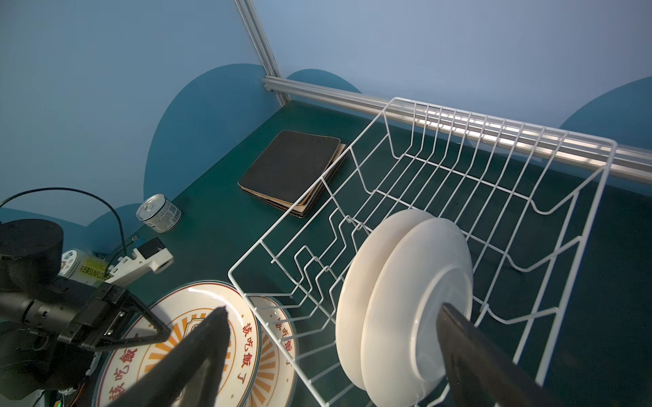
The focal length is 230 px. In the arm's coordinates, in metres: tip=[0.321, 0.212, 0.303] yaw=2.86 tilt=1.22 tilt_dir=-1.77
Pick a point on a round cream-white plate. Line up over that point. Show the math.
Round cream-white plate: pixel (272, 392)
Spot straight below the gripper: (366, 365)
Gap right in the image ≈ -0.143 m
Gap up in the image ≈ -0.009 m
Image right, in the arm's axes = (cos(yaw), sin(yaw)) = (cos(2.86), sin(2.86)) = (-0.961, 0.278)
Image up, in the arm's axes = (-sin(yaw), cos(yaw)) = (-0.278, -0.961)
Move = gap right × image right + gap up × image up = -0.143 × (-0.961, 0.278) + (-0.009) × (-0.278, -0.961) = (0.140, -0.031) m
Goal = tip + move = (0.321, 0.212) + (0.140, -0.031) = (0.461, 0.181) m
Length of the move = √(0.140² + (-0.031)²) = 0.143 m
Already lined up (within 0.02 m)? 0.143 ≥ 0.02, so no
